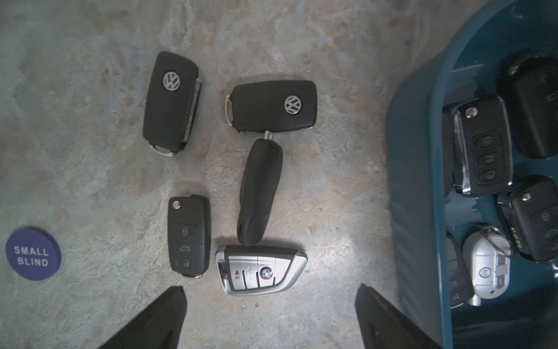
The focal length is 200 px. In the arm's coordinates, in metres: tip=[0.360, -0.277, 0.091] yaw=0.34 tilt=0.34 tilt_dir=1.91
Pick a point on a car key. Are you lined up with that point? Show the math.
Car key: pixel (256, 269)
Going straight down, the gripper lands at: (272, 232)
Gap right in the picture ≈ -0.013 m
Gap up in the picture ≈ -0.025 m
Picture right, in the arm's axes = (cos(yaw), sin(yaw)) = (cos(0.34), sin(0.34)) = (0.943, 0.333)
Picture up, in the arm's axes = (-sin(yaw), cos(yaw)) = (-0.333, 0.943)
Move = gap right × picture right + gap up × picture up = -0.013 × (0.943, 0.333) + (-0.025) × (-0.333, 0.943) = (-0.004, -0.028) m
Target = tip + move = (0.360, -0.277) + (-0.004, -0.028) = (0.356, -0.305) m
Length of the move = √((-0.004)² + (-0.028)²) = 0.028 m
Lined up (within 0.02 m)? 0.028 ≥ 0.02, so no
